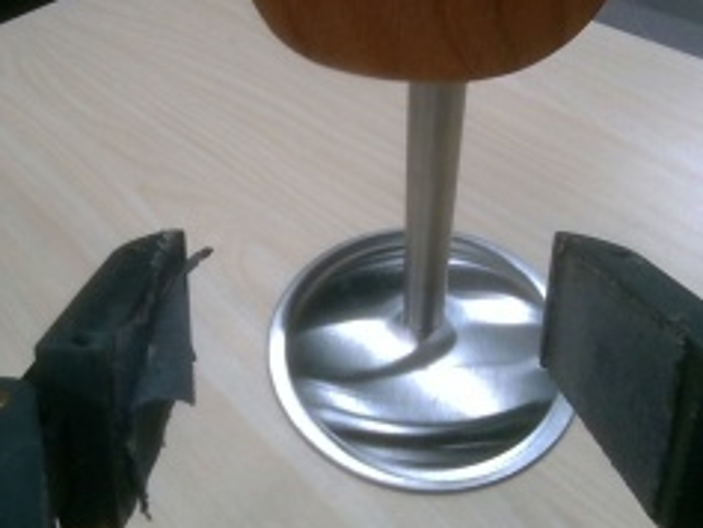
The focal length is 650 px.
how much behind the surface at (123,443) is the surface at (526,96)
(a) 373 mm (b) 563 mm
a
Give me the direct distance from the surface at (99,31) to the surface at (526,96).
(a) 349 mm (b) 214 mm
a
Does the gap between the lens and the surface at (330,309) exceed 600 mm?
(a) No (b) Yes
a
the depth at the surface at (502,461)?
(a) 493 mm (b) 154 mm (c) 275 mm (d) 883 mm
c
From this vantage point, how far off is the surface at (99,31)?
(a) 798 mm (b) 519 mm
b
